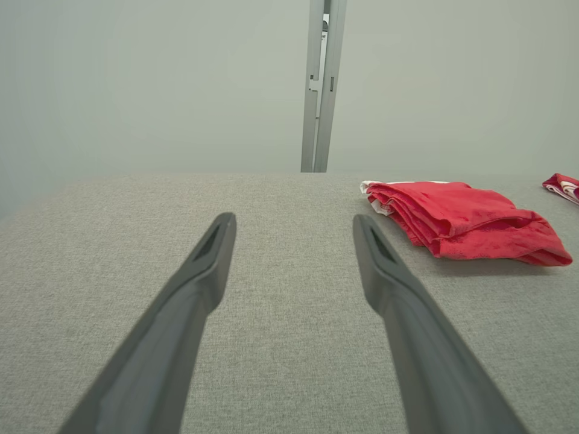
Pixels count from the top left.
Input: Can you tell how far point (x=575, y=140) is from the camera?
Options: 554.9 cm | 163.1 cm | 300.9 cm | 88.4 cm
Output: 88.4 cm
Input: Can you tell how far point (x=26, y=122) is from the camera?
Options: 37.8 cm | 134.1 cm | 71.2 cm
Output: 71.2 cm
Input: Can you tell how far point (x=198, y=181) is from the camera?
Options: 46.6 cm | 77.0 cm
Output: 46.6 cm
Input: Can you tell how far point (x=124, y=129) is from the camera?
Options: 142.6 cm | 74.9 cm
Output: 74.9 cm
